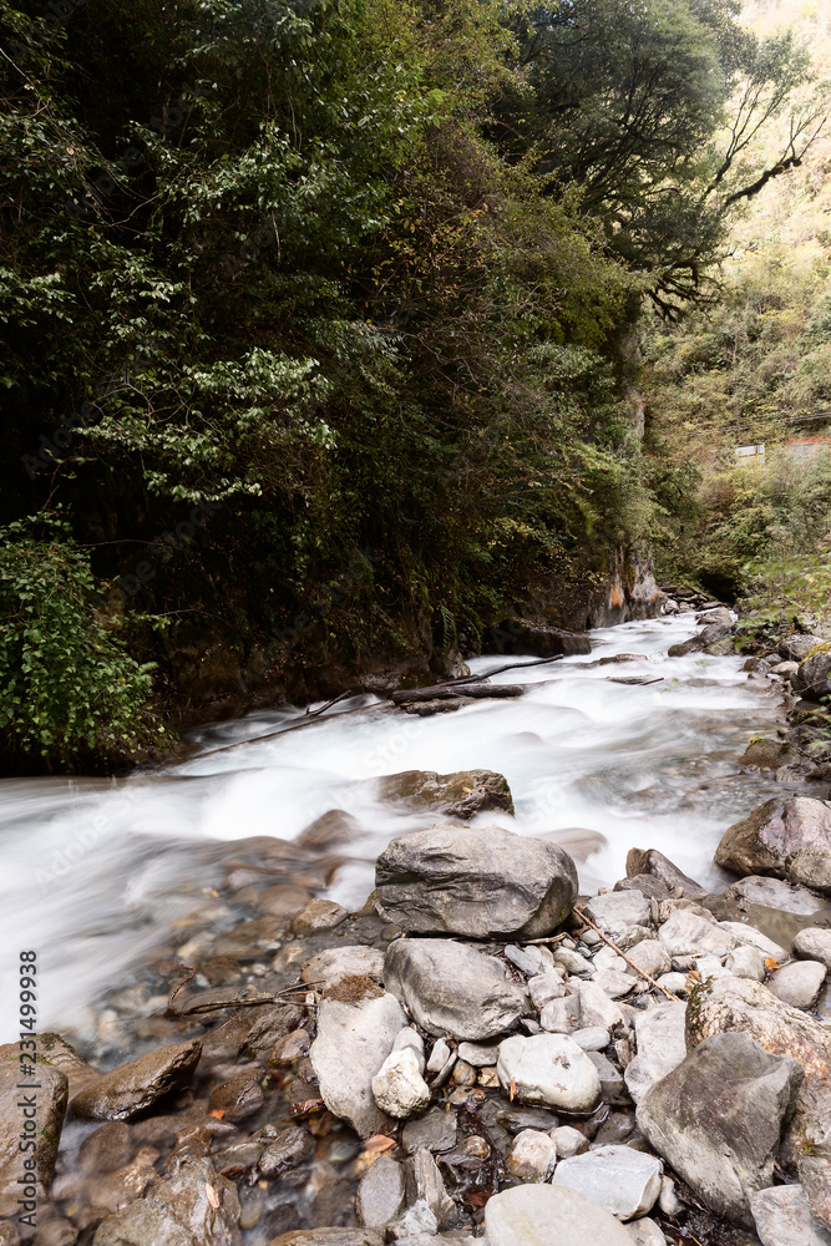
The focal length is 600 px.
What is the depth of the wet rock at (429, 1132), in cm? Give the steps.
Edge pixels: (402, 1130), (457, 1130)
True size ~ 18.9 cm
Size in the image = 457 - 402 = 55 px
Depth = focal length * true size / size in the image = 600 * 18.9 / 55 = 206.2 cm
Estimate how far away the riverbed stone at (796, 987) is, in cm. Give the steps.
Edge pixels: (816, 961), (793, 1006)
True size ~ 21.5 cm
Size in the image = sqrt((816 - 793)**2 + (1006 - 961)**2) = 51 px
Depth = focal length * true size / size in the image = 600 * 21.5 / 51 = 252.9 cm
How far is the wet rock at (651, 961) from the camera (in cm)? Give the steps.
Edge pixels: (637, 943), (658, 977)
True size ~ 18.7 cm
Size in the image = sqrt((658 - 637)**2 + (977 - 943)**2) = 40 px
Depth = focal length * true size / size in the image = 600 * 18.7 / 40 = 280.5 cm
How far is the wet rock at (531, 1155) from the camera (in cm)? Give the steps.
Edge pixels: (531, 1129), (531, 1183)
True size ~ 17.1 cm
Size in the image = 1183 - 1129 = 54 px
Depth = focal length * true size / size in the image = 600 * 17.1 / 54 = 190.0 cm
